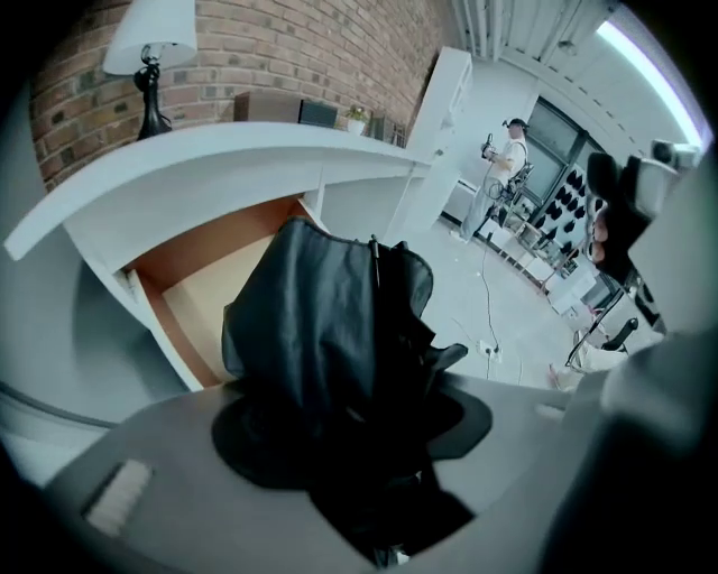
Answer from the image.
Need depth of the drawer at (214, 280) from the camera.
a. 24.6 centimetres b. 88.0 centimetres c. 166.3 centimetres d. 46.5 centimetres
a
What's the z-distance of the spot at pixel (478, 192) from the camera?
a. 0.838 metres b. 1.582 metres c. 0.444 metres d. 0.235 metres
b
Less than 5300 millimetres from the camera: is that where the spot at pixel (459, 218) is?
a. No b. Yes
b
